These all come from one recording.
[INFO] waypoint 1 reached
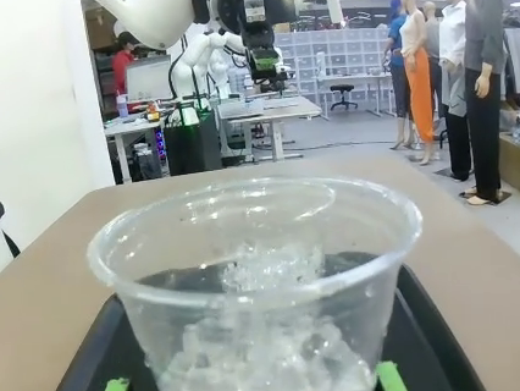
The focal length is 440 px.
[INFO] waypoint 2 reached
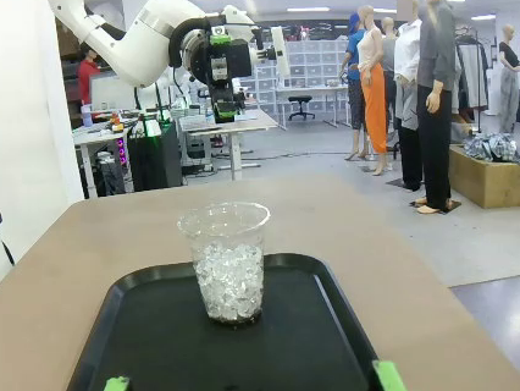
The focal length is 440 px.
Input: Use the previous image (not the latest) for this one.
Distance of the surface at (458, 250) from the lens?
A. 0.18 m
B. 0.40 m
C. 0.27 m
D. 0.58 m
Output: B.
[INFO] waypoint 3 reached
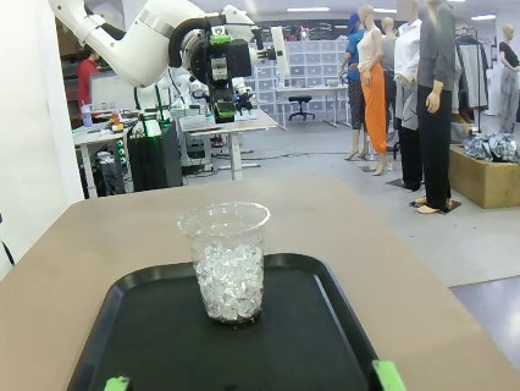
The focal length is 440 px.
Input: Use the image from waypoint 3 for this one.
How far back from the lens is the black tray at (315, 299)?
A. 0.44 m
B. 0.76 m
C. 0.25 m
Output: A.
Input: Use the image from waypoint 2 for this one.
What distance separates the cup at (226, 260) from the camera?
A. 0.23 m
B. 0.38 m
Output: B.
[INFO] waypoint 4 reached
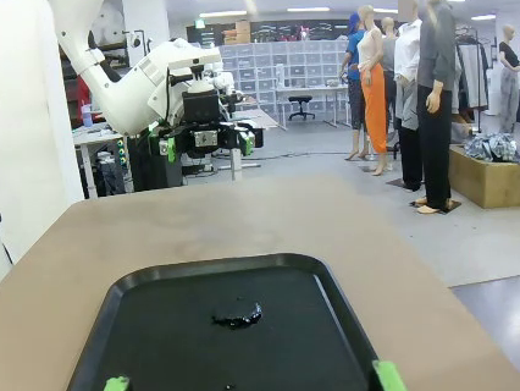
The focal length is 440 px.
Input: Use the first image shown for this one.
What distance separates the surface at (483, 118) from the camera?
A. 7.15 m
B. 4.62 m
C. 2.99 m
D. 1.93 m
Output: C.
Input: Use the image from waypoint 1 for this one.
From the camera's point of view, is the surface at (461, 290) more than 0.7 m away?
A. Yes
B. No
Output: B.
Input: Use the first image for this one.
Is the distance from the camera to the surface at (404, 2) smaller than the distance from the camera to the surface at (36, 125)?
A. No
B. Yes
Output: A.
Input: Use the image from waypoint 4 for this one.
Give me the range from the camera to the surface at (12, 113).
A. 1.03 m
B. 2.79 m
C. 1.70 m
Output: C.
